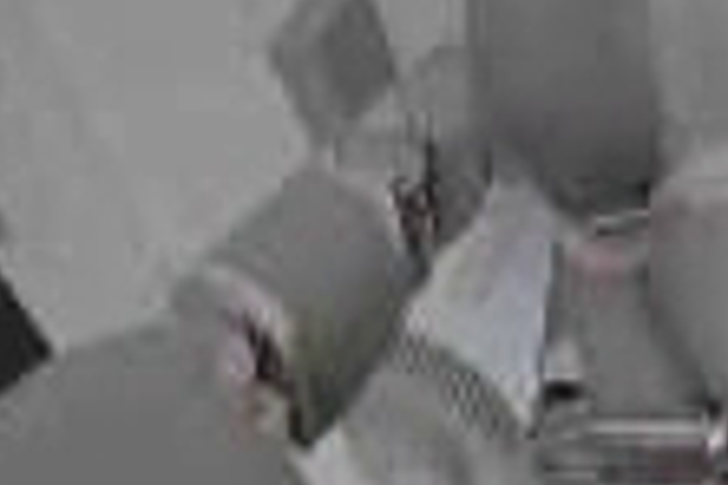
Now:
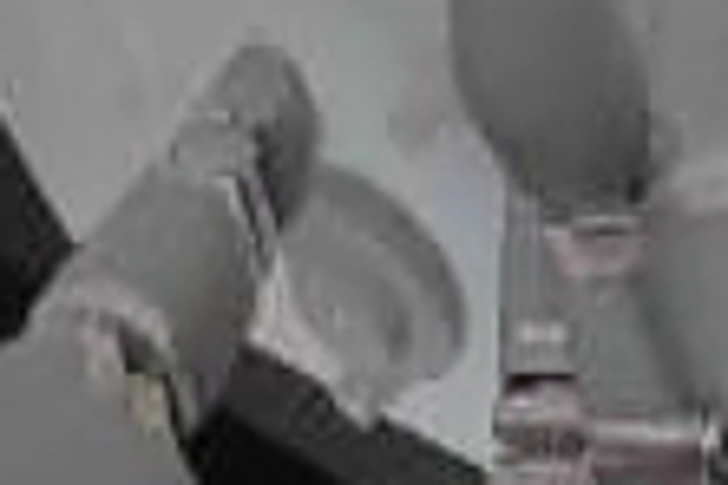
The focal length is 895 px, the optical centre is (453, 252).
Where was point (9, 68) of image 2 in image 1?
[34, 265]
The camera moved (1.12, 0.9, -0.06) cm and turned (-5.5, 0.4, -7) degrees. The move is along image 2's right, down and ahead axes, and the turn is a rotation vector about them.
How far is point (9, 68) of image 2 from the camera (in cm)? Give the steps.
In image 1: (34, 265)
Lens distortion: too large to triangulate
Estimated depth ≈ 30.6 cm
